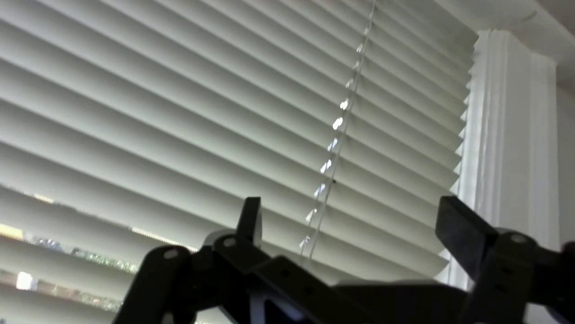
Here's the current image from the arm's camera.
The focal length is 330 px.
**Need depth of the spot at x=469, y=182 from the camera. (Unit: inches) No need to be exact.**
12 inches

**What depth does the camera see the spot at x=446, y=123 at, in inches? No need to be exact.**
13 inches

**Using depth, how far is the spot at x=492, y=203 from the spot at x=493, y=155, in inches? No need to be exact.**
2 inches

